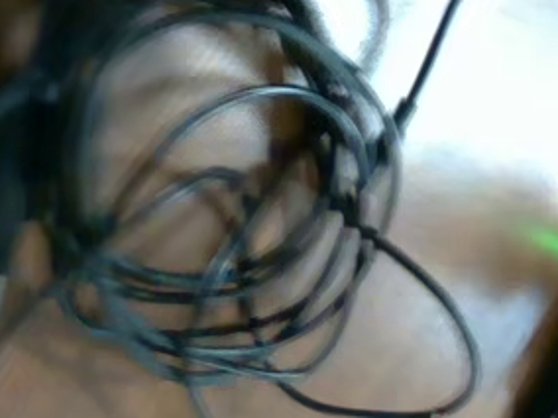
Comparing the spot at pixel 539,42 and the spot at pixel 89,271, the smaller distance from the camera belongs to the spot at pixel 89,271.
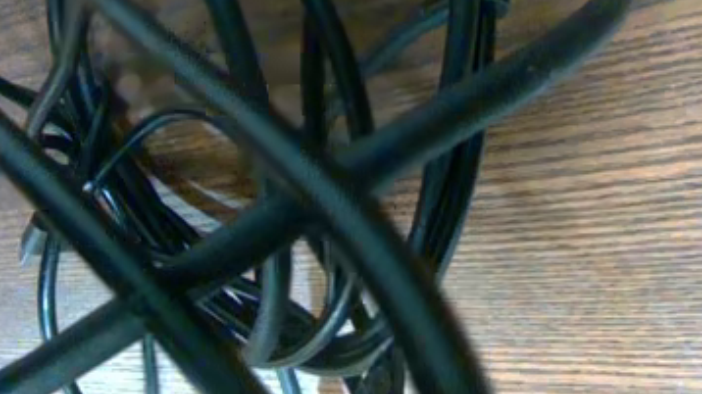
Comparing the spot at pixel 502,161 and the spot at pixel 208,167, the smaller distance from the camera belongs to the spot at pixel 502,161.
